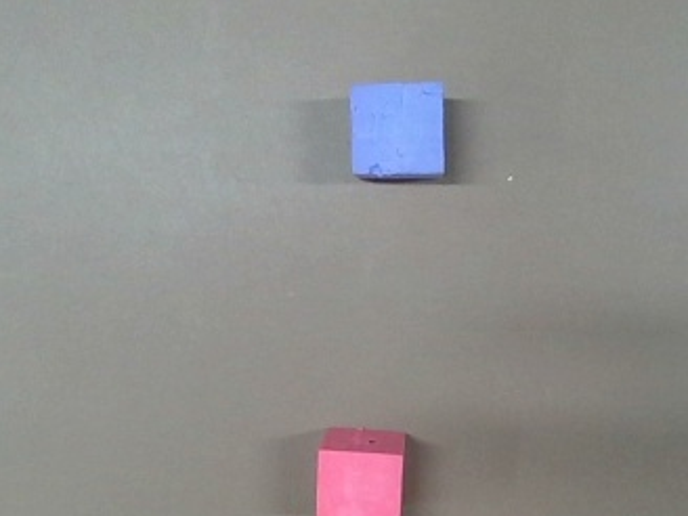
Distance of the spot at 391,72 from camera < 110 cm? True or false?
true

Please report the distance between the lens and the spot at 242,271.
61.8 cm

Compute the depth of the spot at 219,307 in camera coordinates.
62.1 cm

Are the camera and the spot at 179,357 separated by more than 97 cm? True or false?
false

